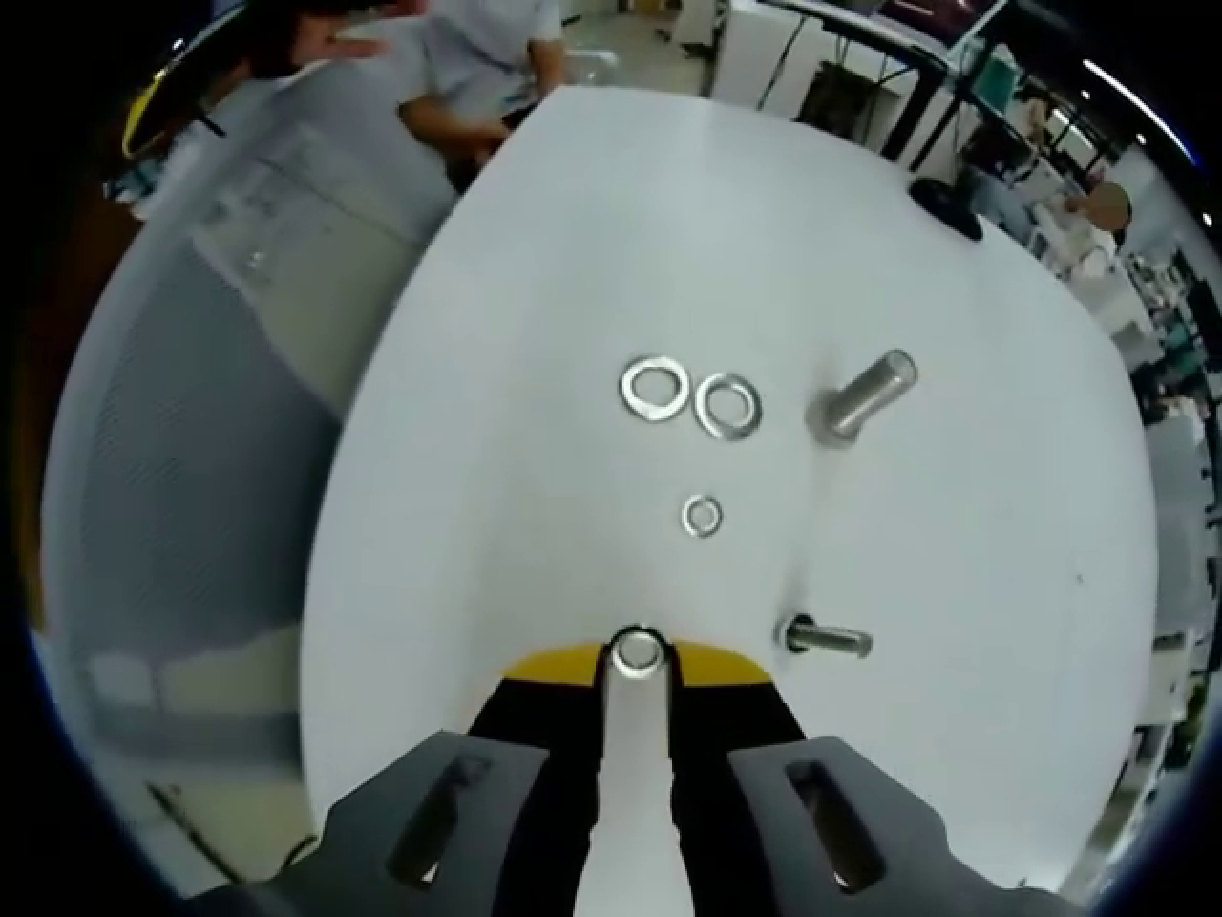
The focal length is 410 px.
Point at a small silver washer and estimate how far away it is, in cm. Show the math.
Pixel: (652, 411)
Edge pixels: (621, 388), (690, 388)
Span in the image = 690 - 621 = 69 px
Actual span ~ 3.4 cm
Depth = focal length * actual span / span in the image = 410 * 3.4 / 69 = 20.2 cm
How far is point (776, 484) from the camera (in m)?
0.18
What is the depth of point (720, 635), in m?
0.16
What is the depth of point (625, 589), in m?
0.17
